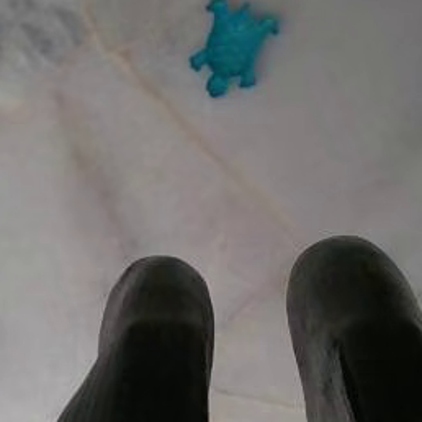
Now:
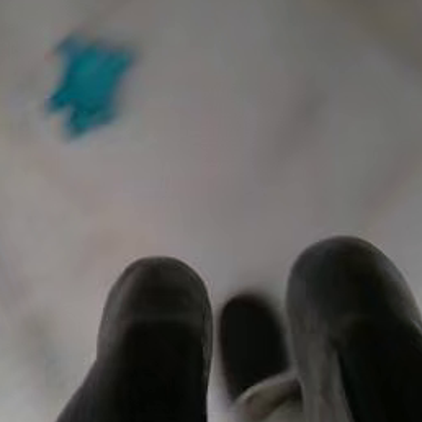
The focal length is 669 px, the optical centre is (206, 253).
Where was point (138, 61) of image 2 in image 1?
[282, 28]
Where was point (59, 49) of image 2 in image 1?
[205, 9]
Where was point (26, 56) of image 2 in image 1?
[172, 12]
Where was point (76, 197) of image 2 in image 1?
[208, 156]
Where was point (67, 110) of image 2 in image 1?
[208, 69]
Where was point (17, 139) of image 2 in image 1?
[154, 94]
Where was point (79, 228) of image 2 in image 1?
[208, 187]
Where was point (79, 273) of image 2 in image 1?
[203, 232]
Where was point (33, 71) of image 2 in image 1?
[177, 28]
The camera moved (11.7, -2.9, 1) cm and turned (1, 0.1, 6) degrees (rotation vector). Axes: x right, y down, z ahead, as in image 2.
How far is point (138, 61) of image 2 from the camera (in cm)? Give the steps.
Match in image 1: (282, 28)
Lens distortion: small
Without the rotation = (282, 28) rotated by (-1, -0.1, -6) degrees = (257, 34)
Parallax in x = 257 - 138 = 119 px
Pixels from centre = 257 - 206 = 51 px
Depth = (focal length * move right - pixels from centre * move ahead) / parallax = (669 * 11.7 - 51 * 1) / 119 = (7827.3 - 51) / 119 = 7776.3 / 119 = 65.3 cm
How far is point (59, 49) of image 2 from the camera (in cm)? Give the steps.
Match in image 1: (205, 9)
Lens distortion: small
Without the rotation = (205, 9) rotated by (-1, -0.1, -6) degrees = (179, 24)
Parallax in x = 179 - 59 = 120 px
Pixels from centre = 179 - 206 = -27 px
Depth = (focal length * move right - pixels from centre * move ahead) / parallax = (669 * 11.7 - (-27) * 1) / 120 = (7827.3 - (-27)) / 120 = 7854.3 / 120 = 65.5 cm
